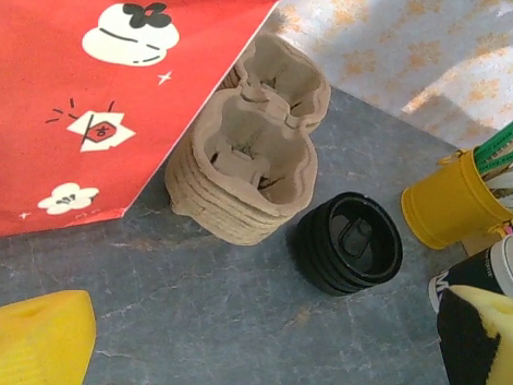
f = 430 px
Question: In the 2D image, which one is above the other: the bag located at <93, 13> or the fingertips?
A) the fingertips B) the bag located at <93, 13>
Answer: B

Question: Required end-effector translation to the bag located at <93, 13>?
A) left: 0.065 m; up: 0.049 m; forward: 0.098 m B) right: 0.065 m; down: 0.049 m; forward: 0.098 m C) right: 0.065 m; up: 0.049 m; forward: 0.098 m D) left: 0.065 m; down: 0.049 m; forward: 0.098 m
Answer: A

